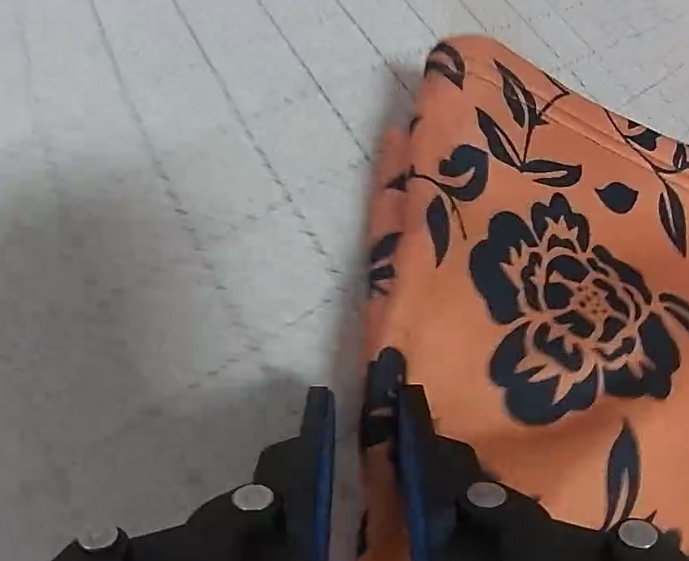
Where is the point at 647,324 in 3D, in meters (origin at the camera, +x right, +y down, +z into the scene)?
(0.096, 0.015, 0.140)

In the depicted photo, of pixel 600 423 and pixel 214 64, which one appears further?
pixel 214 64

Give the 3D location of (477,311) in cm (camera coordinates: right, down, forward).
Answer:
(3.5, 0.8, 12.9)

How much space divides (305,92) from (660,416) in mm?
166

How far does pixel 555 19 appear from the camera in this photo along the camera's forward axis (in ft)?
0.81

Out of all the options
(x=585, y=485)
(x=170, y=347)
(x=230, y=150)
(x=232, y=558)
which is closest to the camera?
(x=232, y=558)

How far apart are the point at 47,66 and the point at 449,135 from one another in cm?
16.1

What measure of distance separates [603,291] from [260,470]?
115 mm

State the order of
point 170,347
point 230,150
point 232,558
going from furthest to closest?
point 230,150 → point 170,347 → point 232,558

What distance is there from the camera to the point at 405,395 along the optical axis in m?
0.11

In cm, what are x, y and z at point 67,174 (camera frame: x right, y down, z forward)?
(-9.5, -3.6, 15.1)

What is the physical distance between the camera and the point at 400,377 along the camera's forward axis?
11.7 centimetres

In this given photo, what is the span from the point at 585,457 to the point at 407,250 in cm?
7.2

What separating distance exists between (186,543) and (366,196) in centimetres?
12.7

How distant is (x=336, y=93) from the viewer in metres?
0.18

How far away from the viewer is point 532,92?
0.16 m

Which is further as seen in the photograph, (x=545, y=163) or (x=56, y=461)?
(x=545, y=163)

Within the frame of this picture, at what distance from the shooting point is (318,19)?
0.20 m

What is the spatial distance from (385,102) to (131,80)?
0.10 meters

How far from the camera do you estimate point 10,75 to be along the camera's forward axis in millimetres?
161

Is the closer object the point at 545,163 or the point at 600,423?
the point at 600,423

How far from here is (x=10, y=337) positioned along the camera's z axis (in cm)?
12.8

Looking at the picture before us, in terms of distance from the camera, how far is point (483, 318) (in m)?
0.13
